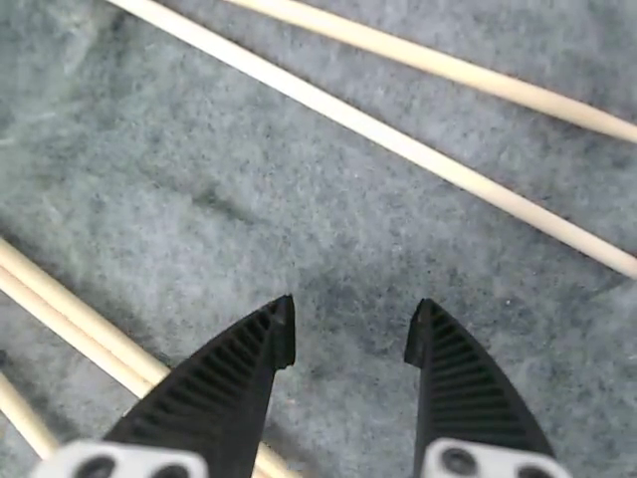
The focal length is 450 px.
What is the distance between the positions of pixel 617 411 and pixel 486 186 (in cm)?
7.8

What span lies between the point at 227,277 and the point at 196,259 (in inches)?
0.42

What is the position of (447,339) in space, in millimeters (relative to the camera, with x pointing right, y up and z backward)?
(29, -24, -110)

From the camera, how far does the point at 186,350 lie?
0.442ft

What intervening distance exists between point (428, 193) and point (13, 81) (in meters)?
0.128

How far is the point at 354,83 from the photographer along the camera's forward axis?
0.438 ft

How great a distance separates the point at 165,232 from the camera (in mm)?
134

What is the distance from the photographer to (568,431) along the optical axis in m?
0.135

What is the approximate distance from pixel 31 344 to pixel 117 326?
0.027 metres

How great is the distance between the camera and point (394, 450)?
13.6cm

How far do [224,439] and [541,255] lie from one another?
0.339 ft

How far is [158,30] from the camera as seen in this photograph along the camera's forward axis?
132 mm

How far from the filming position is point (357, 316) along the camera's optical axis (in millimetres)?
135

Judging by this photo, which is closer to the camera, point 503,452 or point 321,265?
point 503,452

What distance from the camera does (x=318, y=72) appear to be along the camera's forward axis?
0.133 metres

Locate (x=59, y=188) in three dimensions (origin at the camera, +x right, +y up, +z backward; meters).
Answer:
(-0.080, 0.015, -0.134)

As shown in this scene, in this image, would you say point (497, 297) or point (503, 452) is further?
point (497, 297)

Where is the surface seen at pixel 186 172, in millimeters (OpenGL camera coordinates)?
(-42, 20, -134)

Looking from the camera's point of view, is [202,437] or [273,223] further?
[273,223]

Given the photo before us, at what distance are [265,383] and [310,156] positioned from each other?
0.216ft

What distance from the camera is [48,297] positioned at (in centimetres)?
13.2
